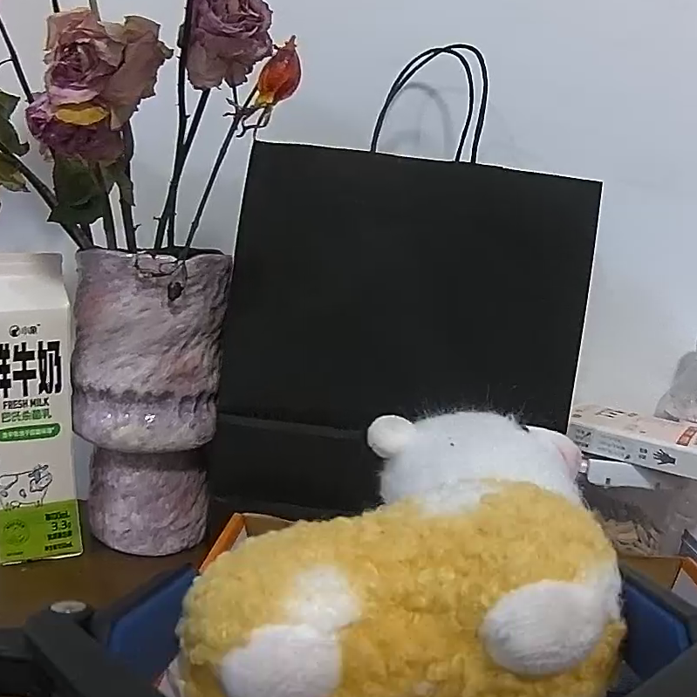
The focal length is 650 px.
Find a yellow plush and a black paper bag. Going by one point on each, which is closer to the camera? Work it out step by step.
Yellow plush: at (459, 613), depth ≈ 11.0 cm
Black paper bag: at (392, 283), depth ≈ 44.8 cm
Depths: 11.0 < 44.8
Closer to the camera: yellow plush
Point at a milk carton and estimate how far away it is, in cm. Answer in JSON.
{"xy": [23, 302], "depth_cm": 40.6}
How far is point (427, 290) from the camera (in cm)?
44.7
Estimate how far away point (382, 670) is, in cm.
10.6
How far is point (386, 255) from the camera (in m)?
0.444
